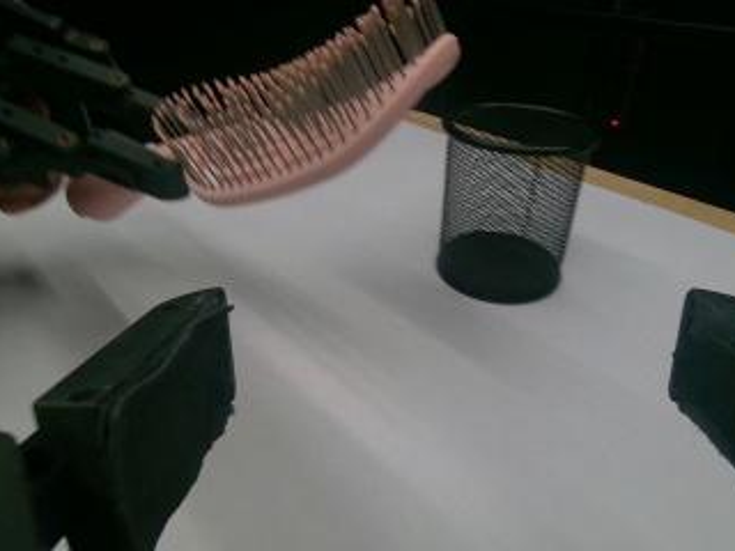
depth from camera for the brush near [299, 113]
About 18.8cm.
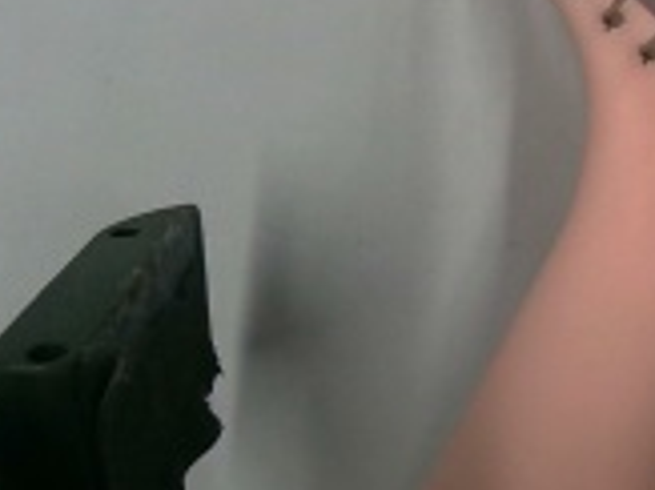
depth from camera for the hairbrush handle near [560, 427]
About 7.8cm.
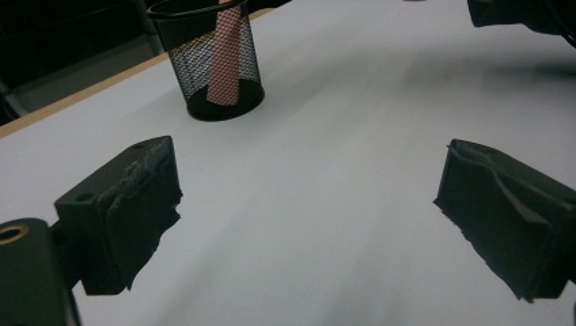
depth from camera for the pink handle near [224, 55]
About 25.5cm.
